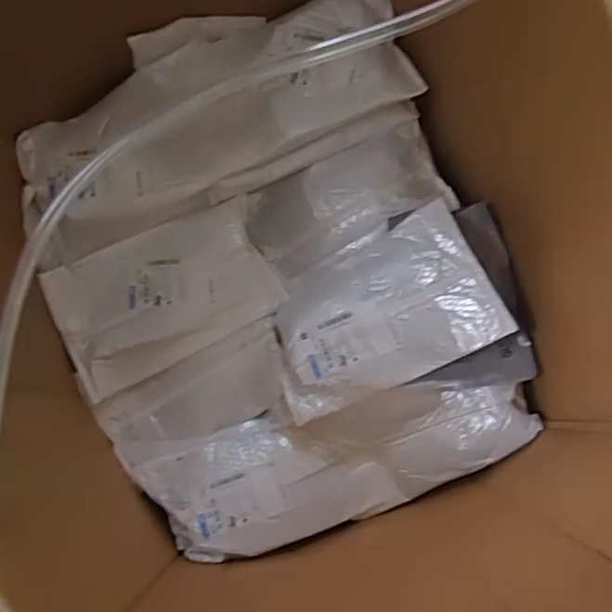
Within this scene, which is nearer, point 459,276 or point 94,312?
point 459,276

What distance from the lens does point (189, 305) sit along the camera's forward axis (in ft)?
2.726

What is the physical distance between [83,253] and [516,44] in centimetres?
62.1

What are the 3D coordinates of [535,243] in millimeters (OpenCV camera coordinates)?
(324, -85, 824)

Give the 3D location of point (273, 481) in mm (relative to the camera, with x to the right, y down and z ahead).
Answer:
(-46, 250, 789)

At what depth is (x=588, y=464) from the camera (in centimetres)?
58.2

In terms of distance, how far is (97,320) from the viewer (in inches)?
32.86

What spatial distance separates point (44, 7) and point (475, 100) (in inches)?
21.39

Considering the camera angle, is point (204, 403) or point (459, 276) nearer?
point (459, 276)

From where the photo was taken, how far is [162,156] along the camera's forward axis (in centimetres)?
82.0

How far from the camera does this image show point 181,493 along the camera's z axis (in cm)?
77.3

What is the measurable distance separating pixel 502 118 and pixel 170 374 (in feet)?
1.885

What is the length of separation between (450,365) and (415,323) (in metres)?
0.073

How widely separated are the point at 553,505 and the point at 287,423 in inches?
14.38

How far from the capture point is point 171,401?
0.835 meters

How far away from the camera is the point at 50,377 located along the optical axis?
0.802 meters

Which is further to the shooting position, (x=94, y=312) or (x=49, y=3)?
(x=94, y=312)

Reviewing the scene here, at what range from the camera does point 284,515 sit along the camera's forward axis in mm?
786

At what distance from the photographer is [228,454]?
31.55 inches

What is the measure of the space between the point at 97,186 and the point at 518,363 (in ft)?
2.025

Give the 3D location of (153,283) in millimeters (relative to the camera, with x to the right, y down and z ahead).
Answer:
(-219, -30, 825)
